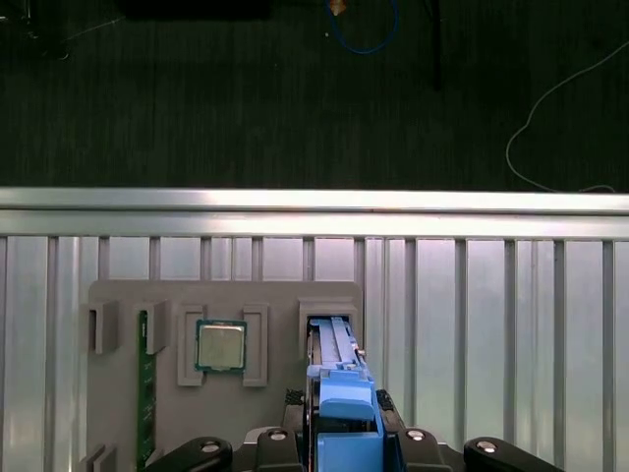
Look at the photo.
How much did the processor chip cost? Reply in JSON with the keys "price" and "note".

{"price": null, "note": "The photo doesn't show what the chip cost, so I can't tell."}

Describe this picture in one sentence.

A black gripper reaches in over a grey holder on a ridged metal surface, with a square processor chip, a green circuit stick and a blue object in or near the holder, and a dark floor with a few cables beyond.

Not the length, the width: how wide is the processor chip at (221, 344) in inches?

1.4 inches

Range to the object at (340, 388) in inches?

5.3 inches

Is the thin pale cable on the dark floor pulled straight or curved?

It is lying in a curve.

